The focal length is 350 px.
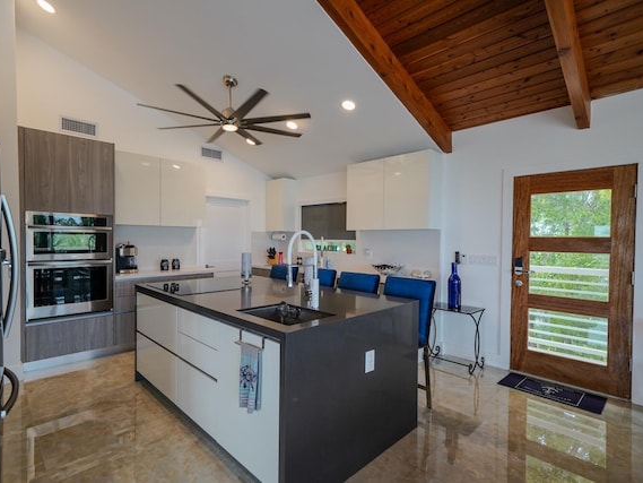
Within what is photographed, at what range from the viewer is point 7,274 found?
10.4 feet

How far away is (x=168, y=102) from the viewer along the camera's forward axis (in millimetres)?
4597

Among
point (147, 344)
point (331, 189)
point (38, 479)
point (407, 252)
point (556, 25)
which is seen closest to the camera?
point (38, 479)

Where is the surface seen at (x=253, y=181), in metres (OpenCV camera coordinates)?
(-1.19, -1.04, 6.04)

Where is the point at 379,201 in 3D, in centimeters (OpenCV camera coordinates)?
(72, -50, 444)

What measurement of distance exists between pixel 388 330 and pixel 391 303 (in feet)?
0.67

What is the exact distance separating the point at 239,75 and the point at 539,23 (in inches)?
105

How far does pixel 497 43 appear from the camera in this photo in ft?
9.38

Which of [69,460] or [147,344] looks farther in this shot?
[147,344]

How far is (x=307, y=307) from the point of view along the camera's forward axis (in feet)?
7.27

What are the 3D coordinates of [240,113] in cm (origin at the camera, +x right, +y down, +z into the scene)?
(-70, -109, 296)

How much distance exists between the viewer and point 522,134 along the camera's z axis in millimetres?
3642

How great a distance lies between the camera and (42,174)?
11.3 ft

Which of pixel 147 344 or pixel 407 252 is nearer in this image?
pixel 147 344

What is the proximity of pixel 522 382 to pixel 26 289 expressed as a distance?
495 centimetres

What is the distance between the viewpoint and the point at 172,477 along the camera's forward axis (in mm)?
2002

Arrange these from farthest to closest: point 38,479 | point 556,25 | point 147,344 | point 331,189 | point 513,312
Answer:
1. point 331,189
2. point 513,312
3. point 147,344
4. point 556,25
5. point 38,479

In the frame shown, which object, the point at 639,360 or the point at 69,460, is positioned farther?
the point at 639,360

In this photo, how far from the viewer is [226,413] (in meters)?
2.07

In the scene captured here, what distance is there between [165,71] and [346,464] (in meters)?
4.24

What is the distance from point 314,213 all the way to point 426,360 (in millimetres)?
3509

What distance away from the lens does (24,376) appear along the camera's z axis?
10.9 ft

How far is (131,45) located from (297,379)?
3876mm
